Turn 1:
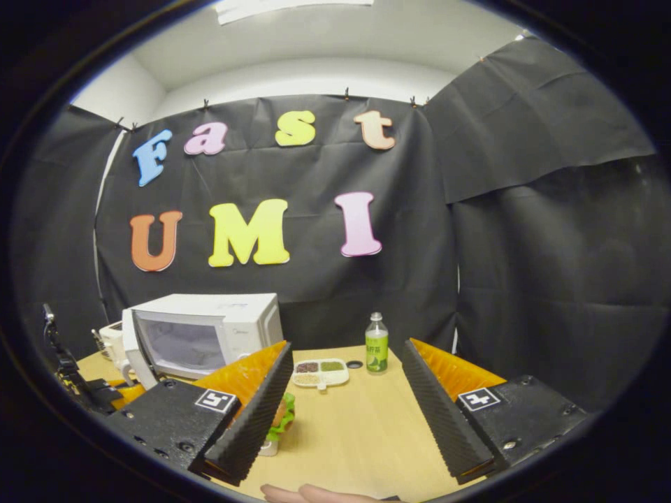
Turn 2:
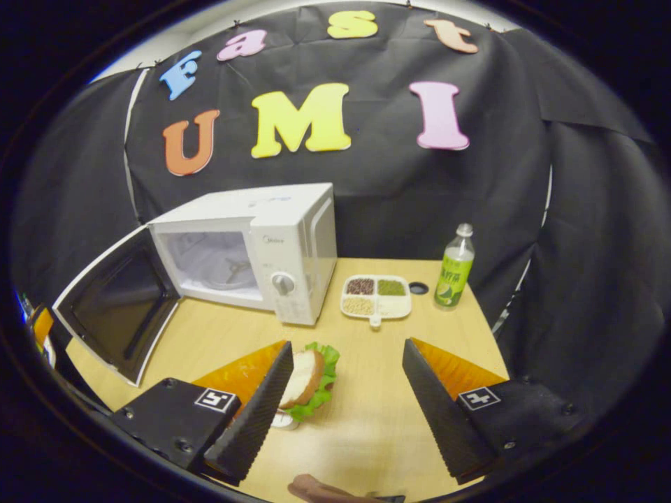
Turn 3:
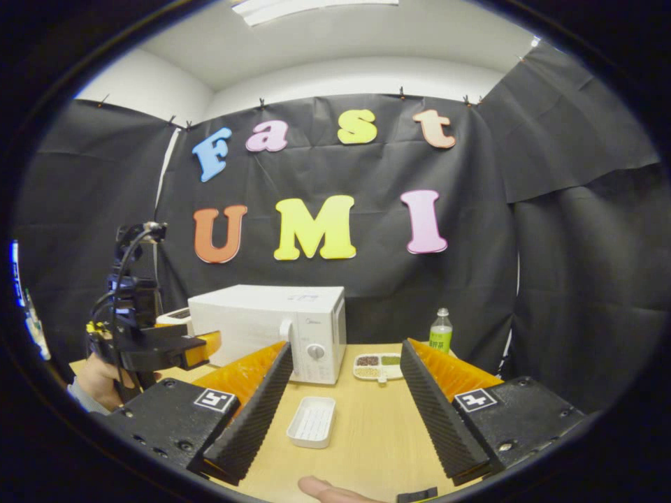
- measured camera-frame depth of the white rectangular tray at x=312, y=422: 31.8 centimetres.
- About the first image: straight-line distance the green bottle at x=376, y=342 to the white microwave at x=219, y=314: 41.5 centimetres.
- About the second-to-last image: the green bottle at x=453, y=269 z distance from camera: 40.8 centimetres.
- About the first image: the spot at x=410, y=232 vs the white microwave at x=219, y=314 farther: The spot at x=410, y=232.
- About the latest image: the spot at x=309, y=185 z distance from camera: 97.7 centimetres.
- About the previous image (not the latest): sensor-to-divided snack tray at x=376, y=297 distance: 51.1 centimetres.
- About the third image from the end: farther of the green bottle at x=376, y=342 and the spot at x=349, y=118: The spot at x=349, y=118.
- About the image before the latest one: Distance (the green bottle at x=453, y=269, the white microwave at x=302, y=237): 30.4 centimetres.
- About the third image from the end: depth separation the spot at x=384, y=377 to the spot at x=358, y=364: 10.1 centimetres.
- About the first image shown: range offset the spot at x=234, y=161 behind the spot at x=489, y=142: 24.9 centimetres.
